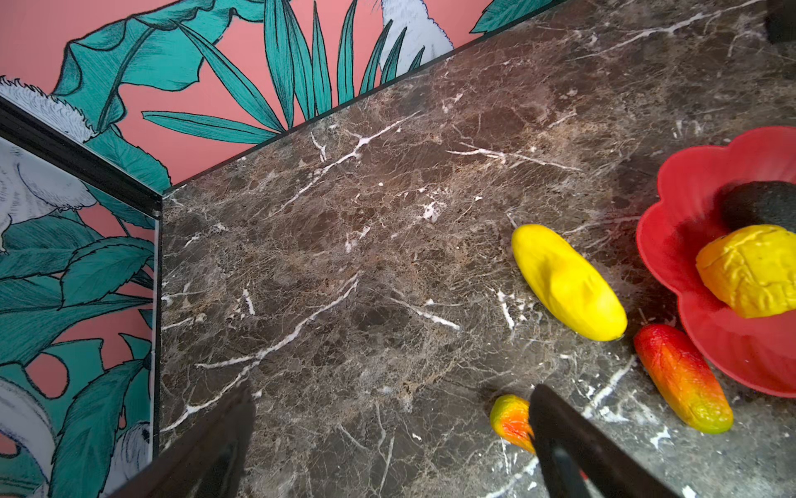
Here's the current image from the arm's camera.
[request] whats the distance to the bumpy yellow fruit at [570, 287] from the gripper fingers
Answer in millimetres. Roughly is fine.
[reply] about 224 mm
[request] What planar nudge makes the fingers point straight at the fruit bowl at [706, 173] in millimetres? Roughly is fine.
[reply] right by 309 mm and up by 21 mm
[request] Along the tool's pointing axis, how far past the tip is the fruit bowl at [706, 173] in millimetres? Roughly is fine.
[reply] about 211 mm
